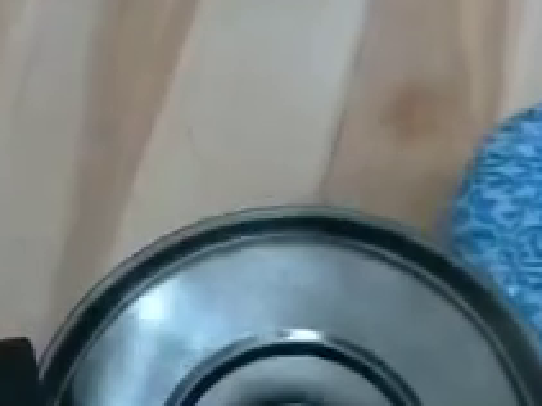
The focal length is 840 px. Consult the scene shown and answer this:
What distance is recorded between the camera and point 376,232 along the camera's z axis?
0.122 meters

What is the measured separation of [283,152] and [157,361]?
10.7cm

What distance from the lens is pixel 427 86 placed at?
224mm

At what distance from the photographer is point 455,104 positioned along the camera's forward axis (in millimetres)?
222

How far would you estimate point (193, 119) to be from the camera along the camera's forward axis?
8.67 inches

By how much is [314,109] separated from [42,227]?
0.076m

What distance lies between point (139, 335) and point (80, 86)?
0.120 metres

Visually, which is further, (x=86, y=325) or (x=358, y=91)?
(x=358, y=91)

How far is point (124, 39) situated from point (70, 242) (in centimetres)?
5.8

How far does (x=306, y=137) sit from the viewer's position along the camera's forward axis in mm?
219

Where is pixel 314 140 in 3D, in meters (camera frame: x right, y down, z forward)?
(0.011, -0.016, 0.218)

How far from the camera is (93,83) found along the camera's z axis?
0.223 meters

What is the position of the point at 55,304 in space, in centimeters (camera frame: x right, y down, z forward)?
(-5.3, 2.5, 20.3)

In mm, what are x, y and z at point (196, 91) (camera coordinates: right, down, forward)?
(-20, -29, 223)

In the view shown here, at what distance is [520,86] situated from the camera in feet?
0.735

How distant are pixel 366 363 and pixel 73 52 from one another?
0.465 ft

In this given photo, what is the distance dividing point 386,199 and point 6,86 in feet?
0.342

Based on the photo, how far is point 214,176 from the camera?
215 mm

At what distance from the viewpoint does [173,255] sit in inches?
4.76
